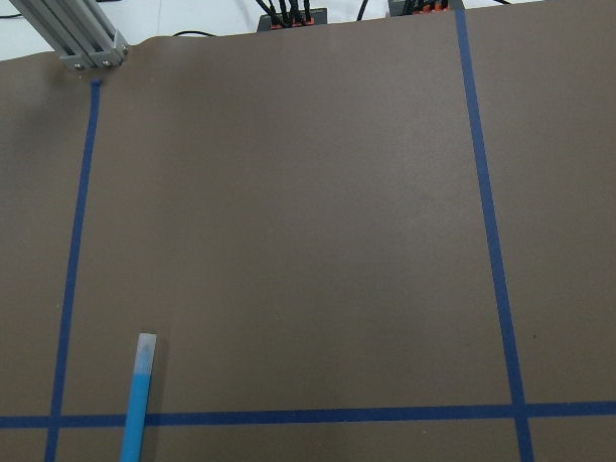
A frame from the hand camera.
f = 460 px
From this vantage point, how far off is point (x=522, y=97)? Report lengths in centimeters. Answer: 45.4 cm
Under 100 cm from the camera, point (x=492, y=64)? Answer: yes
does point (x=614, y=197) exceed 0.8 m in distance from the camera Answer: no
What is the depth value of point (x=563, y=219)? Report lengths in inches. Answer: 16.2 in
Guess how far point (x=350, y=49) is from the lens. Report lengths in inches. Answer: 19.5 in
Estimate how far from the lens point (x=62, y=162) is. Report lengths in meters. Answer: 0.495 m
